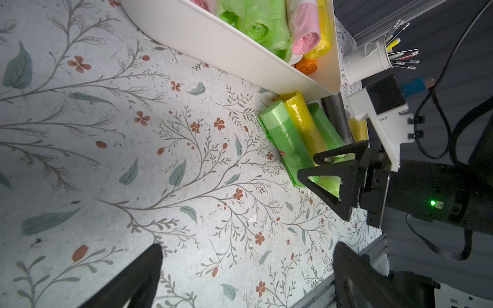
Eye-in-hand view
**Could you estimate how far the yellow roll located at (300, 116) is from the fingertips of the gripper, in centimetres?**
about 24.0 cm

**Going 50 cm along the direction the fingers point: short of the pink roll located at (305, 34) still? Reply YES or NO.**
NO

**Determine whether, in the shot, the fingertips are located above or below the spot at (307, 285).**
above

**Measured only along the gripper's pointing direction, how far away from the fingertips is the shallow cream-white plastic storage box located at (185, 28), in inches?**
about 5.6 in

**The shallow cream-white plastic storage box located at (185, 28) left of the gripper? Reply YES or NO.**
YES

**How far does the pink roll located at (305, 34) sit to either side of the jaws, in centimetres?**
9.8 cm to the right

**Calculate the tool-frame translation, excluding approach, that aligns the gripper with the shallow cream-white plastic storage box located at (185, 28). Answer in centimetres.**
5.9 cm to the left, 11.5 cm up

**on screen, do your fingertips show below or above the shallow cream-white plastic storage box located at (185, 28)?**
below

